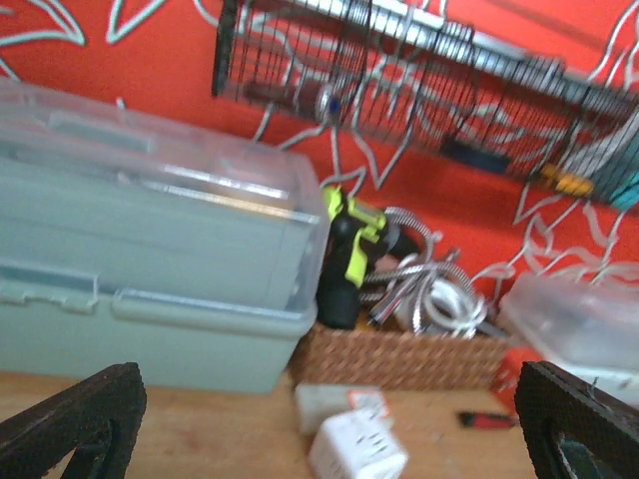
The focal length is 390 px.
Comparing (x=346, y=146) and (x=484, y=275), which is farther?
(x=484, y=275)

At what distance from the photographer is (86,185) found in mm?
277

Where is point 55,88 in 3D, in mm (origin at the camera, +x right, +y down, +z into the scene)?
(-316, -182, 449)

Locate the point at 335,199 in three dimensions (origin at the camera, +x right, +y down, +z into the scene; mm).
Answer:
(12, -55, 476)

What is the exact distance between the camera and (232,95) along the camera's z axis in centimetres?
35.3

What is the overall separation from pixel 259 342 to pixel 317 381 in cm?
10.1

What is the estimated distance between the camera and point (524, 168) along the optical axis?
574 millimetres

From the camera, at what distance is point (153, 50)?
1.461 ft

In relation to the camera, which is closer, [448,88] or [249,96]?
[249,96]

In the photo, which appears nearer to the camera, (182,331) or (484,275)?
(182,331)

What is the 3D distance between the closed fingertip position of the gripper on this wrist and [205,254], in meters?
0.240

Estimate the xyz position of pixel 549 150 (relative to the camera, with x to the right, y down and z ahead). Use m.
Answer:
(0.327, -0.138, 0.564)

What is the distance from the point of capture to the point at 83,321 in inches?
12.25

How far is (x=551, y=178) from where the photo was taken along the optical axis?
1.455 feet

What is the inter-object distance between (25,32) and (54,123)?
0.195 m

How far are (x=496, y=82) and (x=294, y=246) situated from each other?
37.7cm

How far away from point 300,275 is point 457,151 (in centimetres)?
22.2

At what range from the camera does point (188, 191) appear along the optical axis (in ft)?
0.965

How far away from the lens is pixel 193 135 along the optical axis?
1.282ft

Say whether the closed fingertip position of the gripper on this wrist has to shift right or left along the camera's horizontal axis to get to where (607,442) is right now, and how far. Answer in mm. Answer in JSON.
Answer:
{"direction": "right", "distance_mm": 47}

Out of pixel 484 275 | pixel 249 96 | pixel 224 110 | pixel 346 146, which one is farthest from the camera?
pixel 484 275

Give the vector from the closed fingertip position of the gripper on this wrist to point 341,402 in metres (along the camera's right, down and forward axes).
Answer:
(0.015, 0.130, 0.306)

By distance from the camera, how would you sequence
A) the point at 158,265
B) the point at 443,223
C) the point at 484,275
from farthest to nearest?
the point at 484,275, the point at 443,223, the point at 158,265

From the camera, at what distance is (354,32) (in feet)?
1.483

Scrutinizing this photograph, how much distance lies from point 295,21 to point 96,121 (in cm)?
24.9

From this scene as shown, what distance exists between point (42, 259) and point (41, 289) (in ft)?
0.074

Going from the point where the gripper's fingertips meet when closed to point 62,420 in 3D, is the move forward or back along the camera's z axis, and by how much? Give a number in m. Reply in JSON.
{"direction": "back", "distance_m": 0.027}
